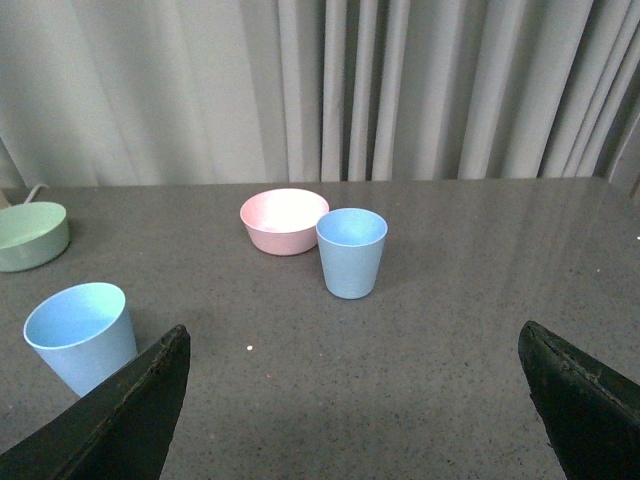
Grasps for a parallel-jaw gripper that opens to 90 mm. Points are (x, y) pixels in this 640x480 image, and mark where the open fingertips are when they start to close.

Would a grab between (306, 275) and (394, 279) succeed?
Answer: No

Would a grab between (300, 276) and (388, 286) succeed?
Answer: No

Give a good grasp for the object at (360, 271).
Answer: [[310, 244], [391, 247]]

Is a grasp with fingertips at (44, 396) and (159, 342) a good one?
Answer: No

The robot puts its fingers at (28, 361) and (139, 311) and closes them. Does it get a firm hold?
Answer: Yes

